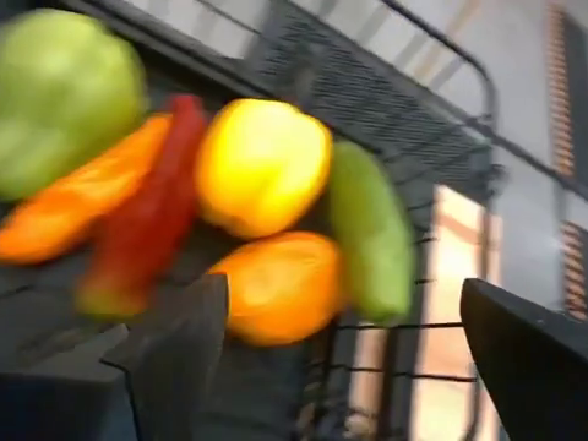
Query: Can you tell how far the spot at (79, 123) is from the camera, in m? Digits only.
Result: 0.202
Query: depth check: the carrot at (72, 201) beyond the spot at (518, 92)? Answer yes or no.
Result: No
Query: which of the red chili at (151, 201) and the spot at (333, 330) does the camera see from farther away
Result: spot at (333, 330)
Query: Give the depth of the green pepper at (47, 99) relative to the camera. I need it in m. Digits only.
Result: 0.194
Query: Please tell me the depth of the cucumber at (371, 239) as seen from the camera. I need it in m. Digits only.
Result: 0.212
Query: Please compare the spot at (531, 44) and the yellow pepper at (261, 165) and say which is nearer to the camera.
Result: yellow pepper at (261, 165)
